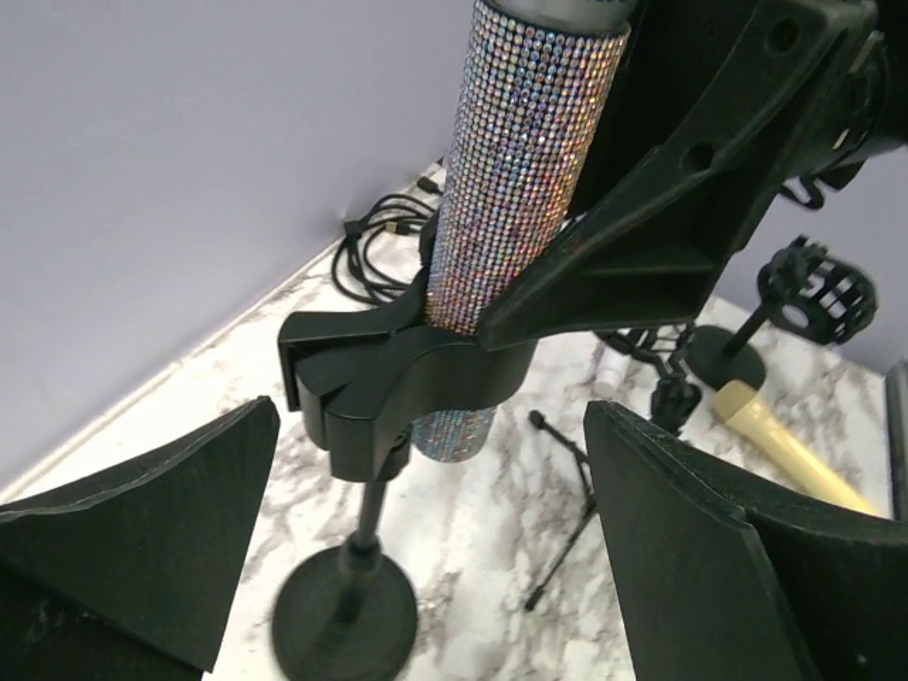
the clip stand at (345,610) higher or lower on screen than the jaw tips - lower
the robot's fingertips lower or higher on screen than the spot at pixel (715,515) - higher
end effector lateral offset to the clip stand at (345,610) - 7.7 centimetres to the left
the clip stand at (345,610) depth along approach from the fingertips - 3.1 centimetres
